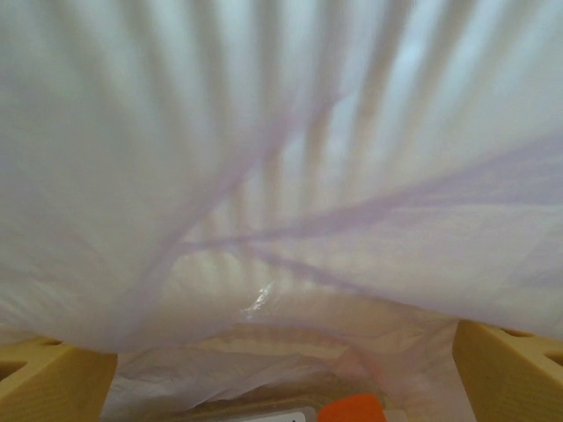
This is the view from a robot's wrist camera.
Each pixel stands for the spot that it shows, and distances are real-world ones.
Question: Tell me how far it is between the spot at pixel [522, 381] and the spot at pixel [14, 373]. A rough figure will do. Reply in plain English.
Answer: Straight-line distance, the spot at pixel [522, 381] to the spot at pixel [14, 373]: 0.10 m.

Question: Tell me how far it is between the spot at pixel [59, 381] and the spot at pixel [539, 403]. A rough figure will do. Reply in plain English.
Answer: Straight-line distance, the spot at pixel [59, 381] to the spot at pixel [539, 403]: 0.10 m.

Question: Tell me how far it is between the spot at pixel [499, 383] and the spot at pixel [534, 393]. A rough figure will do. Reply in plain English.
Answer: Straight-line distance, the spot at pixel [499, 383] to the spot at pixel [534, 393]: 0.01 m.

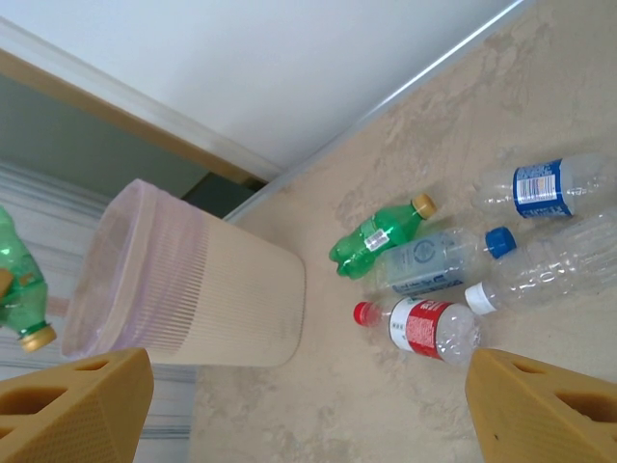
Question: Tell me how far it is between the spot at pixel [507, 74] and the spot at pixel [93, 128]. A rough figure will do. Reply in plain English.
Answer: Straight-line distance, the spot at pixel [507, 74] to the spot at pixel [93, 128]: 2.71 m.

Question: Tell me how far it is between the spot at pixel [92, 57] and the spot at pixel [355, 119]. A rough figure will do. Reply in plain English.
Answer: Straight-line distance, the spot at pixel [92, 57] to the spot at pixel [355, 119]: 0.48 m.

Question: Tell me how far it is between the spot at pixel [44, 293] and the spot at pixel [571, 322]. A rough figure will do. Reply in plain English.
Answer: Straight-line distance, the spot at pixel [44, 293] to the spot at pixel [571, 322]: 0.54 m.

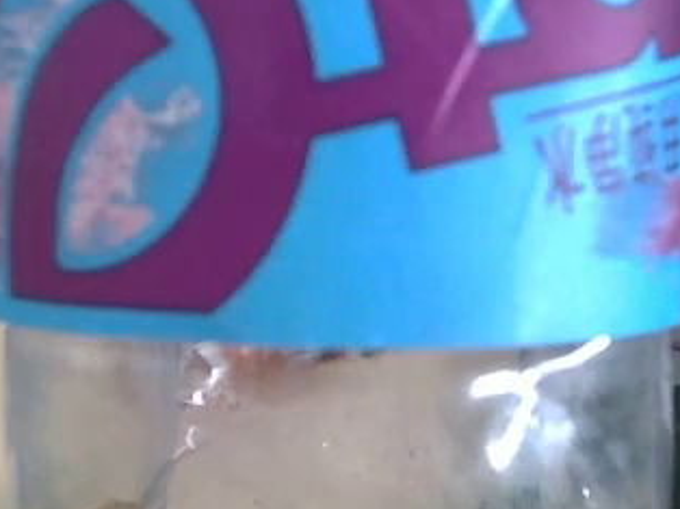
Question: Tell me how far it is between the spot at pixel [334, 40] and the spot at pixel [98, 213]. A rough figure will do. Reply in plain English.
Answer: Straight-line distance, the spot at pixel [334, 40] to the spot at pixel [98, 213]: 0.02 m.

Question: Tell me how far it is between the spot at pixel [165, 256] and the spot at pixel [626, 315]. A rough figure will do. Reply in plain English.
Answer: Straight-line distance, the spot at pixel [165, 256] to the spot at pixel [626, 315]: 0.03 m.

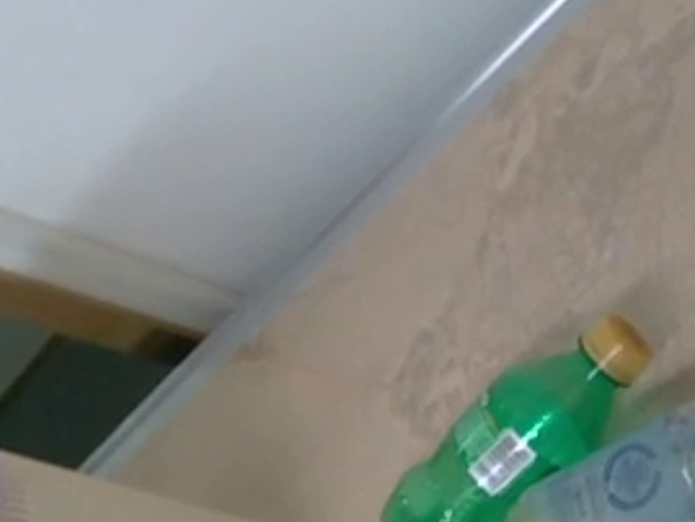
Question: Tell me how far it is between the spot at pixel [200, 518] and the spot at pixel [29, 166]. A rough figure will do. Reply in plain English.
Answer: Straight-line distance, the spot at pixel [200, 518] to the spot at pixel [29, 166]: 0.32 m.

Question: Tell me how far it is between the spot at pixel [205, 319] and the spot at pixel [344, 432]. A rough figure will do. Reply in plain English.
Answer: Straight-line distance, the spot at pixel [205, 319] to the spot at pixel [344, 432]: 0.31 m.

